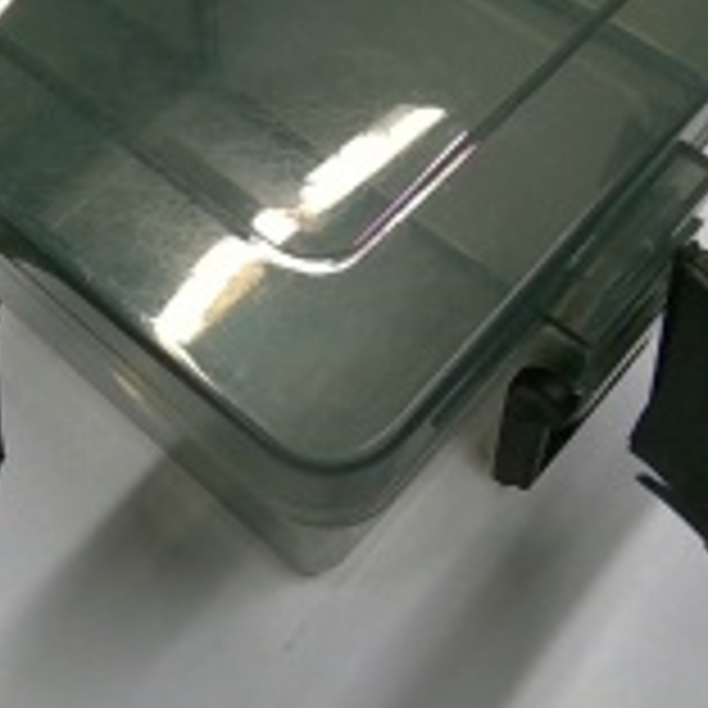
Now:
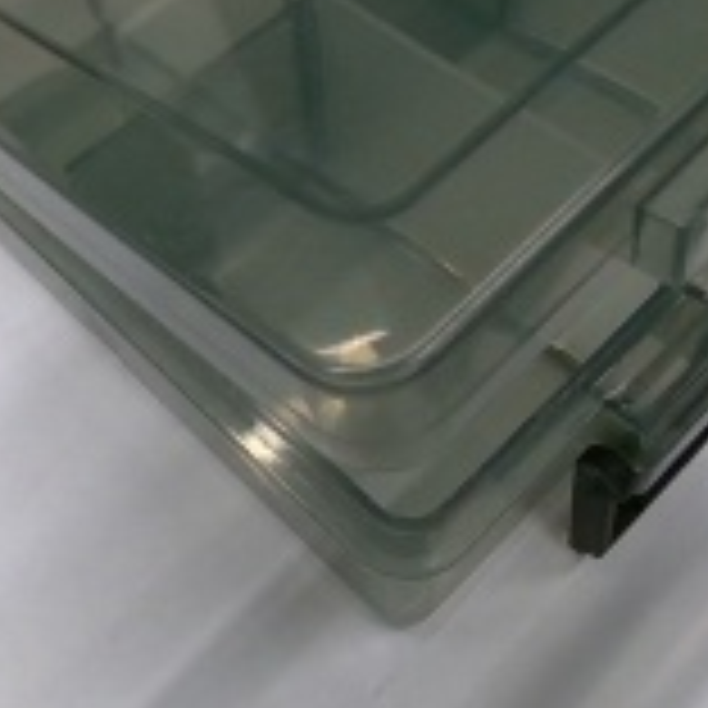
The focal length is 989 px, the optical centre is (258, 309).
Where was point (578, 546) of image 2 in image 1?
[502, 478]
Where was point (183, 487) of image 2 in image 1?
[63, 428]
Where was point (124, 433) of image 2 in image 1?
out of view
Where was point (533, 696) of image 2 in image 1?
[455, 641]
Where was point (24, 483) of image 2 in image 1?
out of view
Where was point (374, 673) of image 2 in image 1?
[283, 626]
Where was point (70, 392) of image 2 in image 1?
out of view
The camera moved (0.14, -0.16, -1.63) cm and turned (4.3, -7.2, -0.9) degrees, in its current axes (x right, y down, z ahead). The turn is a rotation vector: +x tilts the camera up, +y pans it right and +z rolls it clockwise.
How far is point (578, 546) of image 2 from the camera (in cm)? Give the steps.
Match in image 1: (502, 478)
Lens distortion: small
Corrected for the turn = (502, 478) rotated by (-4.3, 7.2, 0.9) degrees = (641, 569)
Disparity in x = 641 - 578 = 63 px
Pixels from centre = 641 - 258 = 383 px
Depth = (focal length * move right - pixels from centre * move ahead) / disparity = (989 * 0.14 - 383 * (-1.63)) / 63 = (138.46 - (-624.29)) / 63 = 762.75 / 63 = 12.1 cm
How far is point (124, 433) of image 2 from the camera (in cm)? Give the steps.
Match in image 1: out of view, so can't triangulate
Depth ~ 15.1 cm
